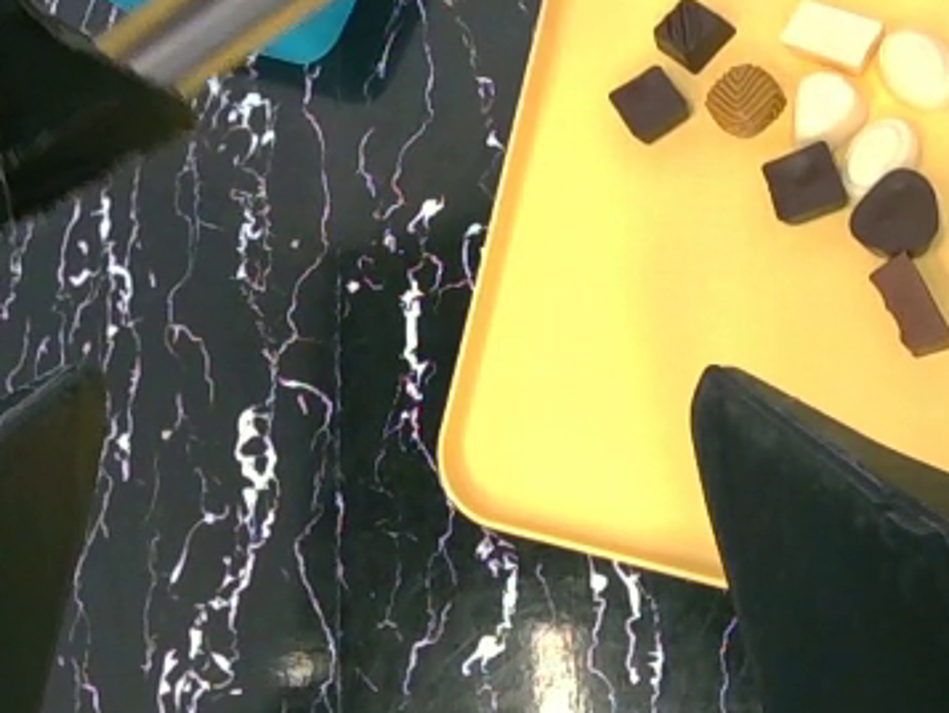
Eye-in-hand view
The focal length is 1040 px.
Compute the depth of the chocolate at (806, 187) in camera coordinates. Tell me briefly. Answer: 415 millimeters, roughly.
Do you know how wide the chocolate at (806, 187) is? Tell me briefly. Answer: Probably around 27 millimeters.
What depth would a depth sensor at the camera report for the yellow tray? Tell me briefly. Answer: 457 millimeters or so.
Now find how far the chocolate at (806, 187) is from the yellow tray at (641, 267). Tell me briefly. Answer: It comes to 78 millimeters.
